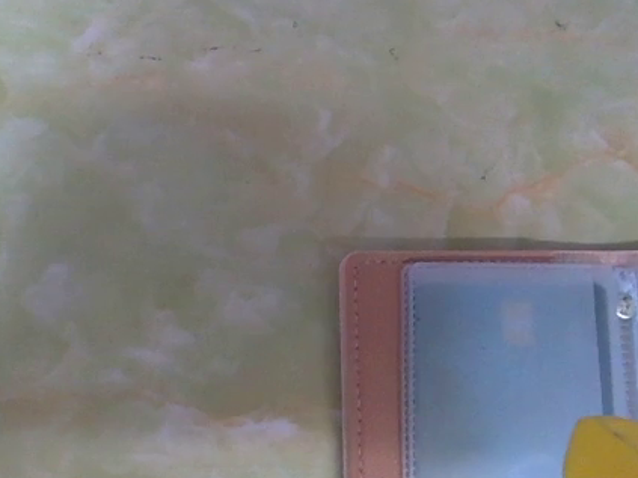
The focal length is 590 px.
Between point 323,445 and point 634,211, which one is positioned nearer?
point 323,445

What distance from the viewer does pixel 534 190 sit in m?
0.174

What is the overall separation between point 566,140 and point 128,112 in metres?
0.124

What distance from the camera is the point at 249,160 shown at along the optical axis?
15.6cm

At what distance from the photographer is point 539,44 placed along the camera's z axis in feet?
0.587

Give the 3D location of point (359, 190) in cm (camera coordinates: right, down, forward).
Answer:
(1.1, -1.3, 16.2)

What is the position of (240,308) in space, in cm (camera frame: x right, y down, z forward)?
(-2.0, 1.8, 15.2)

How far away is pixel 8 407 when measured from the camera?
0.450 feet

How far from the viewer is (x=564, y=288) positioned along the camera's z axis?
0.538ft

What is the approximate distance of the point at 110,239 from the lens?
0.146m

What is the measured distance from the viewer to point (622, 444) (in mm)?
83

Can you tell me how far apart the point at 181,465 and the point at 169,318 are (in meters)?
0.036

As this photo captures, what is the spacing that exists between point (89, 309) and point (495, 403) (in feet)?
0.346

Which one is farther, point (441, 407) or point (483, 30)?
point (483, 30)

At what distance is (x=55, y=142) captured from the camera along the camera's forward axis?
14.6 cm

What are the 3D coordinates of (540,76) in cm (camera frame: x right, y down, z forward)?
(6.4, -4.8, 17.8)

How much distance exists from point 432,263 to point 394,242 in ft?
0.037

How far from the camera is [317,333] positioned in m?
0.156

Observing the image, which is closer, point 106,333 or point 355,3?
point 106,333

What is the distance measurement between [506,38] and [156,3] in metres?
0.101

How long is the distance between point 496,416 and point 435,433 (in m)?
0.017
